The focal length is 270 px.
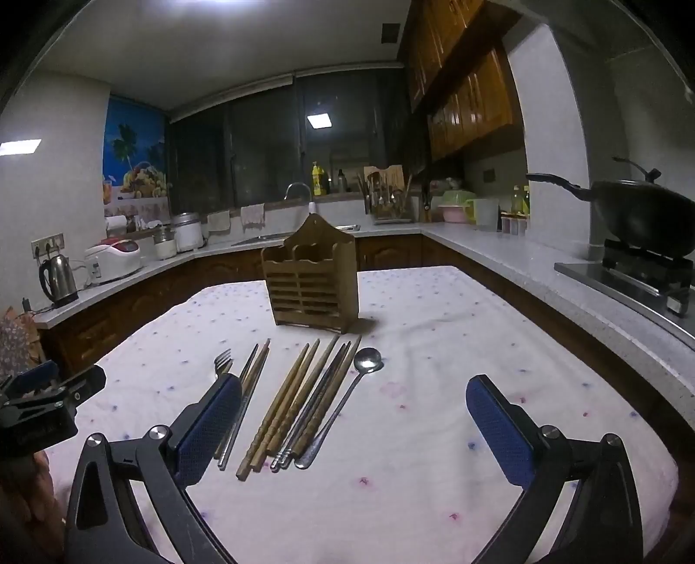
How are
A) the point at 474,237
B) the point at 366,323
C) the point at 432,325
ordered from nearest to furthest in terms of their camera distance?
the point at 432,325
the point at 366,323
the point at 474,237

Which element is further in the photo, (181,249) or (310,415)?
(181,249)

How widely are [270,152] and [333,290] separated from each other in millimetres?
2104

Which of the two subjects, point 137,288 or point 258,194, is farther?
point 258,194

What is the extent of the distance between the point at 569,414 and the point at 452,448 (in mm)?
129

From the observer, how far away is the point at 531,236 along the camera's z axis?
82.3 centimetres

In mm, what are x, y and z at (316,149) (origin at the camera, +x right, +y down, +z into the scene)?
(-301, -1225, 1949)

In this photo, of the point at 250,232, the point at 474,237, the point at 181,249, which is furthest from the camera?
the point at 250,232

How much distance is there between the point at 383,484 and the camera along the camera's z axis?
0.163 meters

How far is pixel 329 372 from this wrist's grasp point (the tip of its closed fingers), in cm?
19.6

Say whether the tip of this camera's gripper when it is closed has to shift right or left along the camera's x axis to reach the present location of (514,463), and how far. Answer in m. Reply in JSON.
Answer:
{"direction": "right", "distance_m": 0.049}

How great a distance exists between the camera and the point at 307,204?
1.919m

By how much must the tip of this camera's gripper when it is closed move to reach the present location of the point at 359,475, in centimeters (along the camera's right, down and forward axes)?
(0.4, 10.0, 4.4)

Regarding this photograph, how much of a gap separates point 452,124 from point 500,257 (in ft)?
3.898

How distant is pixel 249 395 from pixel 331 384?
0.097 metres

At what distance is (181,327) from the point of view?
0.477 meters

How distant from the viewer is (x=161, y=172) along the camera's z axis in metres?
1.834

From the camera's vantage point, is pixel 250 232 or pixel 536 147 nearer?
pixel 536 147

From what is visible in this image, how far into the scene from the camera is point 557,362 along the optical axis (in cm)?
25.4

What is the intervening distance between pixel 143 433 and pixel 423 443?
29.0cm

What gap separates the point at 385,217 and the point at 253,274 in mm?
952

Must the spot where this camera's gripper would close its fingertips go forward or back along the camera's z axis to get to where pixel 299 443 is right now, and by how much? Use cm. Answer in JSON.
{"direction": "forward", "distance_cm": 7.7}

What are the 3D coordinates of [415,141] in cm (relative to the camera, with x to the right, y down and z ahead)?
(50.9, -128.8, 189.1)

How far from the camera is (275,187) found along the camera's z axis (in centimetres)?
204.6

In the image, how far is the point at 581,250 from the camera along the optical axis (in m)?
0.551

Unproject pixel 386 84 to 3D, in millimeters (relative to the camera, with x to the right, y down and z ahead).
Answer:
(288, -1827, 1739)

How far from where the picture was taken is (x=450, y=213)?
5.472 feet
